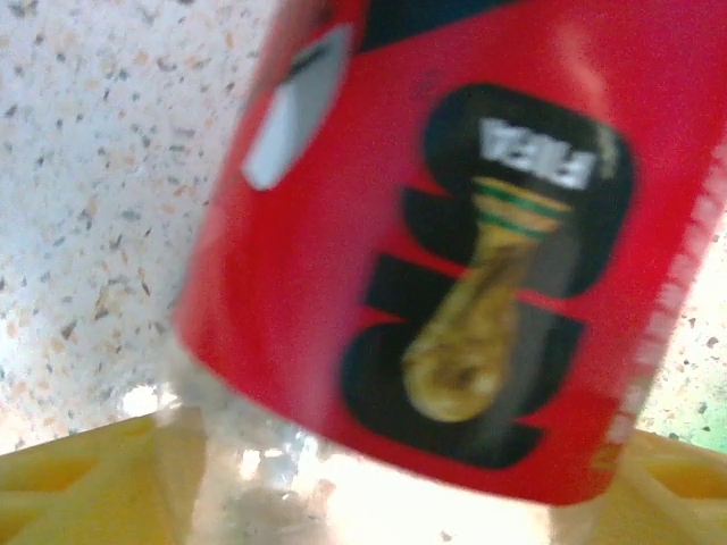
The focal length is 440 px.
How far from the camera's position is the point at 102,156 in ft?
0.33

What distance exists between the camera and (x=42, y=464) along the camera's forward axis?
2.69 inches

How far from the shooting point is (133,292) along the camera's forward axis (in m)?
0.10

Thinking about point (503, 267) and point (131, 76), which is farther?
point (131, 76)

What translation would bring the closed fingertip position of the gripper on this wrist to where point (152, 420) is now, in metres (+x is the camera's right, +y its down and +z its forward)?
(-0.041, -0.006, -0.010)

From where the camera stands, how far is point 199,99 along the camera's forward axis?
10.2 centimetres

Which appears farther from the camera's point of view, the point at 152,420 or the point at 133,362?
the point at 133,362

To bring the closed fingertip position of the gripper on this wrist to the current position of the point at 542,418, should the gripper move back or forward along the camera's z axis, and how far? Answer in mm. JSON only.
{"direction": "back", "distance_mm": 36}

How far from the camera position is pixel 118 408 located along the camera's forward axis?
10.6 cm

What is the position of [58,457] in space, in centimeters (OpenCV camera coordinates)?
(-4.9, 3.0, 7.0)

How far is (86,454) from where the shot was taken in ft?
0.23

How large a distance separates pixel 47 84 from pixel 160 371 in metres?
0.07

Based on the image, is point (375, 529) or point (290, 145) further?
point (375, 529)

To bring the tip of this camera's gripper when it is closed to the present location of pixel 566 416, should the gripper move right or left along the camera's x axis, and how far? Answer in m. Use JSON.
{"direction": "right", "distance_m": 0.026}

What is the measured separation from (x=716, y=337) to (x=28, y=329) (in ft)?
0.57

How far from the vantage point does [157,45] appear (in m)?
0.10

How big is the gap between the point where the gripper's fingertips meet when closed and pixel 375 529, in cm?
3.9

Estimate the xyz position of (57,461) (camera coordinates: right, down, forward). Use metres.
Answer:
(-0.049, 0.030, 0.070)

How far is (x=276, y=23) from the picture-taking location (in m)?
0.10

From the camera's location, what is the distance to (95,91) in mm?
100

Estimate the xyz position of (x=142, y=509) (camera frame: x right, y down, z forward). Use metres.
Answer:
(-0.035, 0.038, 0.070)

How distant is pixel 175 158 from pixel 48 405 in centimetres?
6.6

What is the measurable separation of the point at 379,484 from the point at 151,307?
0.236ft

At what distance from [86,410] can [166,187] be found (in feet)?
0.19

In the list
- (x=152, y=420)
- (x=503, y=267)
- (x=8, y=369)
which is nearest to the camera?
(x=503, y=267)

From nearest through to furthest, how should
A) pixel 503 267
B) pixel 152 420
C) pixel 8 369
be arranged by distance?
pixel 503 267, pixel 152 420, pixel 8 369
